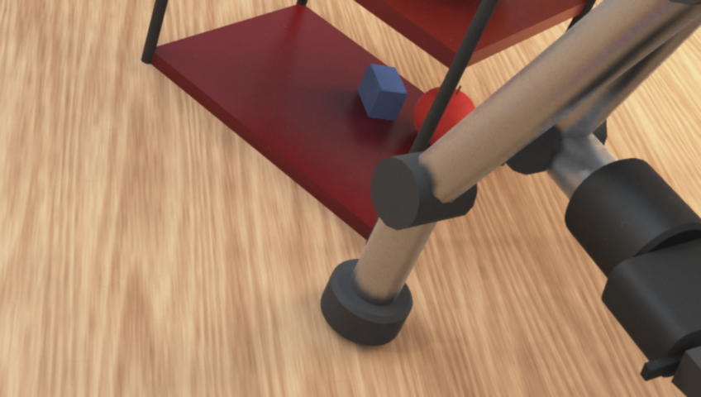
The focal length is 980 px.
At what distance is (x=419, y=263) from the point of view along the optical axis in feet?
2.866

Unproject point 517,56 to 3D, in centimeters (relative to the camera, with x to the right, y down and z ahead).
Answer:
(21.3, -18.2, 125.0)

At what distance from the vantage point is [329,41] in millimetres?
1087

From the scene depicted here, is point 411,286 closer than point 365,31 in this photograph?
Yes

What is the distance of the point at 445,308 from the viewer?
84.0 cm

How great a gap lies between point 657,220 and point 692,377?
3.83 inches

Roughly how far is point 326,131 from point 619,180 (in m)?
0.401

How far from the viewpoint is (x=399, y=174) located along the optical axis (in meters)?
0.688

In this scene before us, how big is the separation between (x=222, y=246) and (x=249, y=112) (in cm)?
17.7

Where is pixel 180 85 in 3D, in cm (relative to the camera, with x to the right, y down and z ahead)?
(-16.5, -11.0, 95.0)

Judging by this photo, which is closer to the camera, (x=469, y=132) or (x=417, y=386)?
(x=469, y=132)

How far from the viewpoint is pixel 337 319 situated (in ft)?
2.505

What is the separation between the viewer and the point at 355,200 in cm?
88.7

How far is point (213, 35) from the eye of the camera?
1016mm

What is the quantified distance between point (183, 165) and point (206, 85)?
0.112 metres

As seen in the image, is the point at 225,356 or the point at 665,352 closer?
the point at 665,352

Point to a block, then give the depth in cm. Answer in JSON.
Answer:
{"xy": [382, 92], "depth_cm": 97.8}

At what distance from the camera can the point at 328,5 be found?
3.880ft
